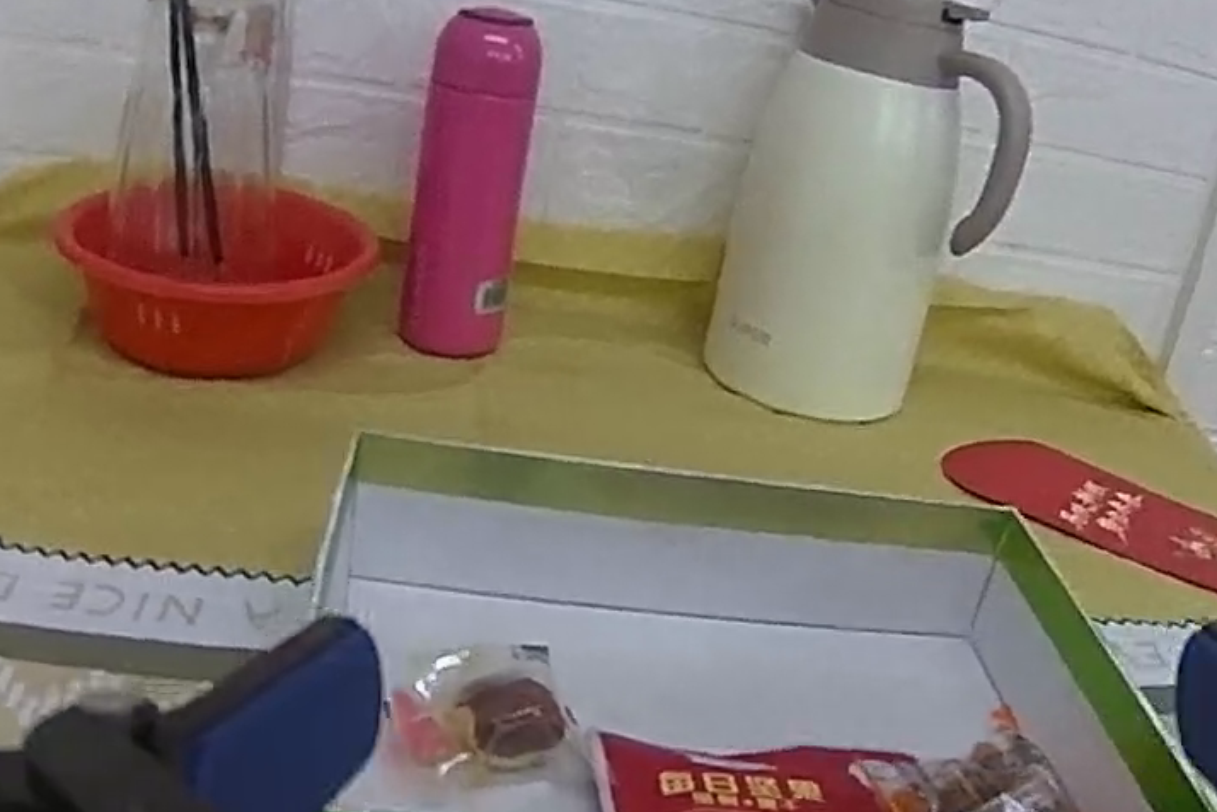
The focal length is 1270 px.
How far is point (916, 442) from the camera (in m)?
0.763
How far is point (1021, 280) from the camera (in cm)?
91.2
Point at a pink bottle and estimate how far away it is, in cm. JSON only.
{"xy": [488, 55], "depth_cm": 67.2}
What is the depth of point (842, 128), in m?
0.721
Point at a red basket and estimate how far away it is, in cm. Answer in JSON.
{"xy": [176, 324], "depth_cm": 58.7}
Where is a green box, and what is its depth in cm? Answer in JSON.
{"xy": [696, 609], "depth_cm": 52.0}
